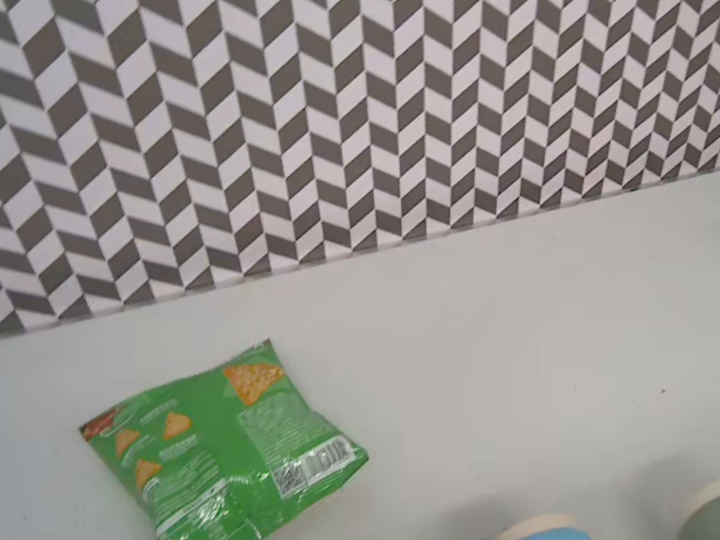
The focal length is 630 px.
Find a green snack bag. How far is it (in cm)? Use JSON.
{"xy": [219, 469], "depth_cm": 36.6}
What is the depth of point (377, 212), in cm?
58.3
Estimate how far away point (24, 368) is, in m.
0.480
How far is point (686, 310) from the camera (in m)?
0.537
